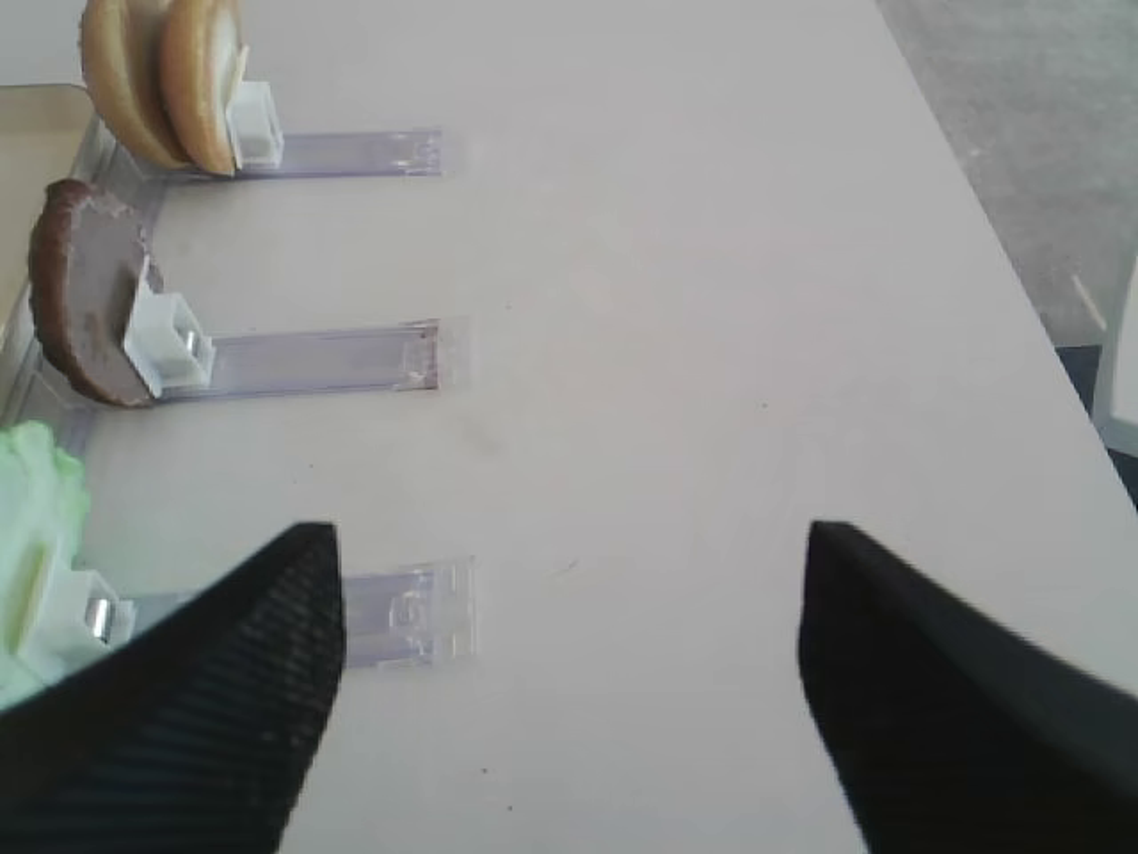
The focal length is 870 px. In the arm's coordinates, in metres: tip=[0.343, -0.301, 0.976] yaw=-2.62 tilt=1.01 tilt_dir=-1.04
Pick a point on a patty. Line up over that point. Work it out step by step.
Patty: at (89, 294)
Spot straight below the gripper: (575, 825)
Error right in the picture ~ -0.163 m
Error up in the picture ~ 0.150 m
Picture right, in the arm's axes = (cos(yaw), sin(yaw)) = (cos(-2.62), sin(-2.62)) = (-0.867, -0.498)
Picture up, in the arm's axes = (-sin(yaw), cos(yaw)) = (0.498, -0.867)
Move = error right * picture right + error up * picture up = -0.163 * (-0.867, -0.498) + 0.150 * (0.498, -0.867) = (0.216, -0.049) m
Target = tip + move = (0.343, -0.301) + (0.216, -0.049) = (0.559, -0.350) m
Length of the move = sqrt(0.216**2 + (-0.049)**2) = 0.221 m
Lined up to begin with (within 0.02 m)? 0.221 >= 0.02, so no
